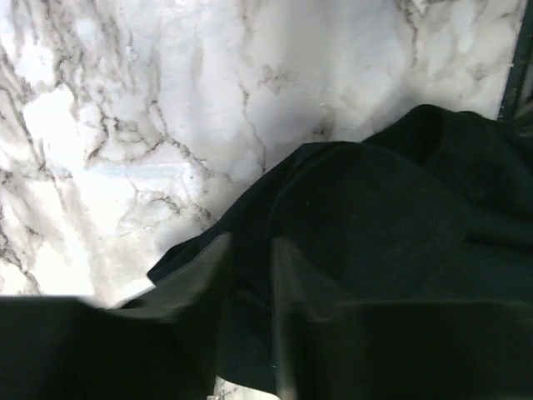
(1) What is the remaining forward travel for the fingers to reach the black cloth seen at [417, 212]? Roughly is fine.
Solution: 2 cm
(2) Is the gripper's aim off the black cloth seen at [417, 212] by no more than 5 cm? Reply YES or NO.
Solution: NO
